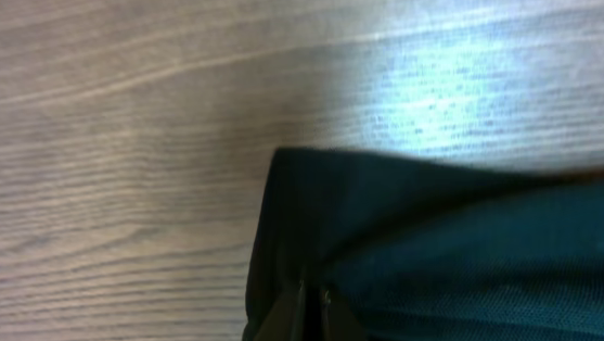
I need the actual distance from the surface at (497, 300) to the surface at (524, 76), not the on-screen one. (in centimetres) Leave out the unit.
11.5

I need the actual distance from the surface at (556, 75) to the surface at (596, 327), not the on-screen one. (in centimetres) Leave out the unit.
13.1

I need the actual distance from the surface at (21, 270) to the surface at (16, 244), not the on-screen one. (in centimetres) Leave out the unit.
1.8

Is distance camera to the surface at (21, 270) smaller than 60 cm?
Yes

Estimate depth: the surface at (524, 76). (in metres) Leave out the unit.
0.174

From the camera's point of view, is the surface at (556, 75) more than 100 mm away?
Yes

